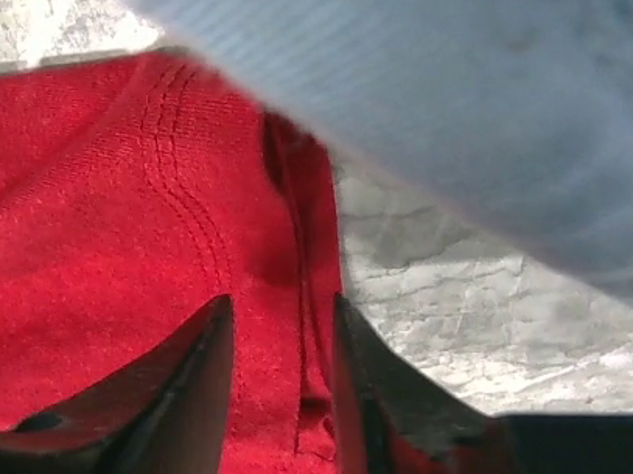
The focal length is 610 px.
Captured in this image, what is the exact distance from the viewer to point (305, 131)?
0.455ft

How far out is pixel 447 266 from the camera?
0.158m

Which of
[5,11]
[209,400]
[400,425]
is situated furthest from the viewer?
[5,11]

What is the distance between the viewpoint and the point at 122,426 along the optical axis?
0.072m

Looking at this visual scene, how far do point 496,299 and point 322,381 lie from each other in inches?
2.20

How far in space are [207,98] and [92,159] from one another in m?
0.033

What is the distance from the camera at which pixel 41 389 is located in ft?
0.619

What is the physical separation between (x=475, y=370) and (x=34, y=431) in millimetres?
136

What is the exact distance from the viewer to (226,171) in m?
0.144

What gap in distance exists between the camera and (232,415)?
0.189 m

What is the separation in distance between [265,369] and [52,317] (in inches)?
2.55

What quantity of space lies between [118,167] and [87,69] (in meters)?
0.023

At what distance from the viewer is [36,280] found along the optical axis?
6.74 inches

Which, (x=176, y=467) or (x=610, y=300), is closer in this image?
(x=176, y=467)

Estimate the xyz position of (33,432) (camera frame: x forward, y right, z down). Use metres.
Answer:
(0.069, -0.033, 0.023)

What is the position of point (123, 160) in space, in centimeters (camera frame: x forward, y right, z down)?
(14.3, -4.6, -1.8)

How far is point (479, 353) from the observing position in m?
0.175

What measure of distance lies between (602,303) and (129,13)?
0.134 metres

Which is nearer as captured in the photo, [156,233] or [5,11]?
[5,11]

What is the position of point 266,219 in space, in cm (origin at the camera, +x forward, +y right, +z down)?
(15.2, -1.2, -0.4)

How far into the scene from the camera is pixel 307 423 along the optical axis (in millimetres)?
189

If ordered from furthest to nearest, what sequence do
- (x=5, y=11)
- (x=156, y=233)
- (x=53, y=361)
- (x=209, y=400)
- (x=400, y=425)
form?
(x=53, y=361)
(x=156, y=233)
(x=5, y=11)
(x=209, y=400)
(x=400, y=425)

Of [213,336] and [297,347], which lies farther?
[297,347]
